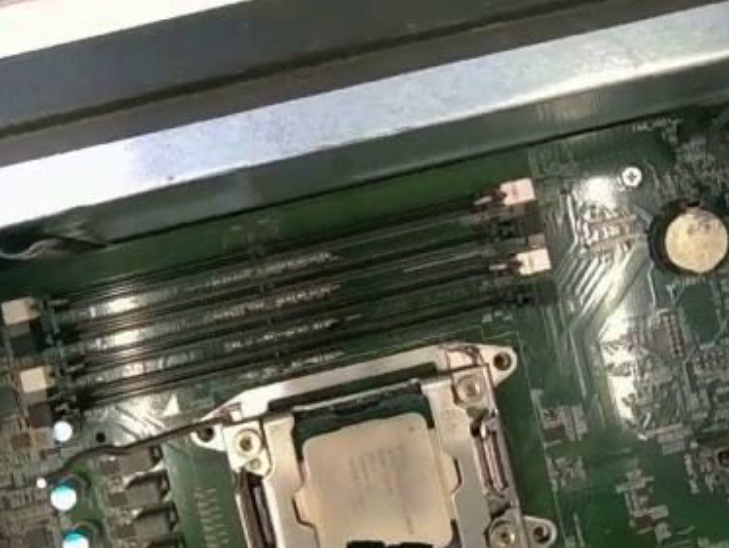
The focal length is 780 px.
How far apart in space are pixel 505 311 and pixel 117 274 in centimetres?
11.9

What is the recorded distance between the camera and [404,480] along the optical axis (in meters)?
0.232

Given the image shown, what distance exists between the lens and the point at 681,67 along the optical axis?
9.3 cm

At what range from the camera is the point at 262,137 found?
0.292 ft

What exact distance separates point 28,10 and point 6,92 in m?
0.194

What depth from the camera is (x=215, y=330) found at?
234mm

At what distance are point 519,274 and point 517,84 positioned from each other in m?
0.148

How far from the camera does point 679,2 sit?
0.092 meters

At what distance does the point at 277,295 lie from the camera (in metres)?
0.236

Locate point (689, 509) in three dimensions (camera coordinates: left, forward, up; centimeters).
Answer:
(-10.3, 24.7, -7.5)

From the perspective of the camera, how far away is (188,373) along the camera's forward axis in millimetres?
235

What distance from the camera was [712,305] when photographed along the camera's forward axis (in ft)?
0.808

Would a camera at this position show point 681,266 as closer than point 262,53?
No

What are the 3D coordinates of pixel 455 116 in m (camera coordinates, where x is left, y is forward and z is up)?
(-0.011, 0.091, 0.018)

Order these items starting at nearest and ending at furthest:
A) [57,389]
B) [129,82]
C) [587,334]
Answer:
1. [129,82]
2. [57,389]
3. [587,334]

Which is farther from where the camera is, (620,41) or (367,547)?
(367,547)

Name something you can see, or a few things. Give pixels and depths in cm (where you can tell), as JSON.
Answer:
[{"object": "green board", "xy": [634, 365], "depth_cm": 24.5}, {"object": "thin wire lever", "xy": [129, 445]}]
